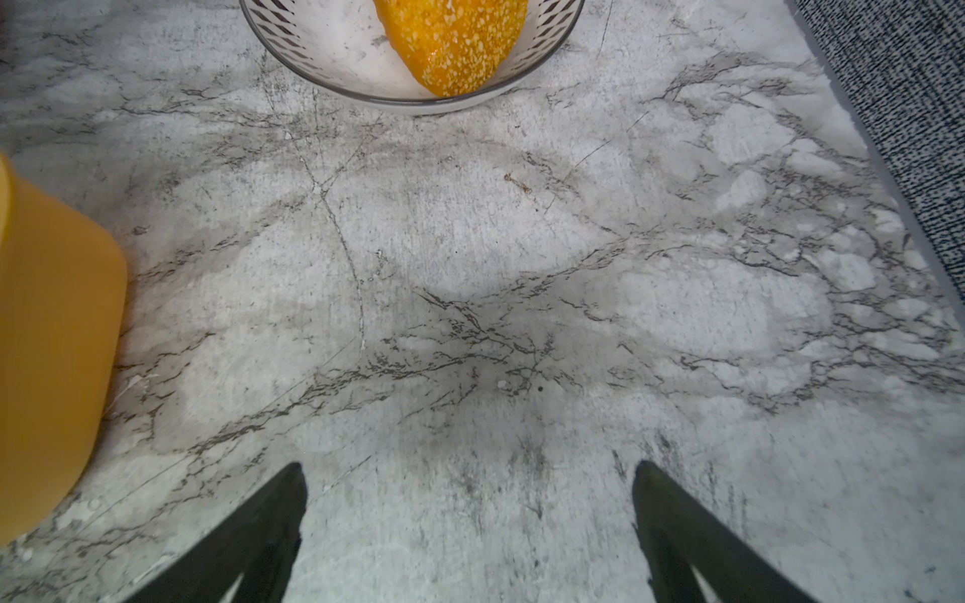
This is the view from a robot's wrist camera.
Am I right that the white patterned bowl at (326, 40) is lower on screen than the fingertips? No.
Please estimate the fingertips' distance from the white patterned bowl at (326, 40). Roughly 262 millimetres.
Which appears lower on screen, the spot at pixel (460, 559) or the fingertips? The spot at pixel (460, 559).
